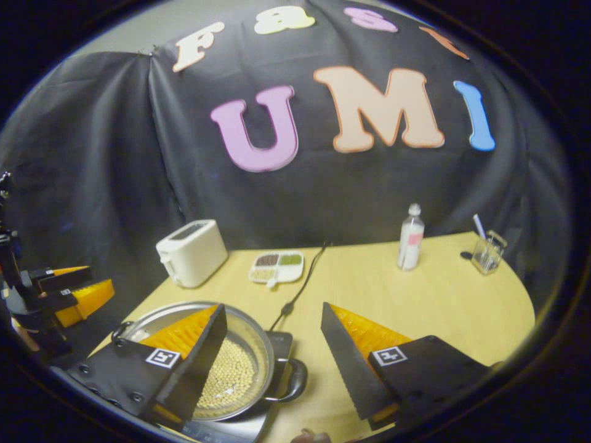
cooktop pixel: (280, 341)
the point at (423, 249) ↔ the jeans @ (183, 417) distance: No jeans in this image.
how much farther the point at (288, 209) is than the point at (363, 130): 155 mm.
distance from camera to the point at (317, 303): 416 mm.
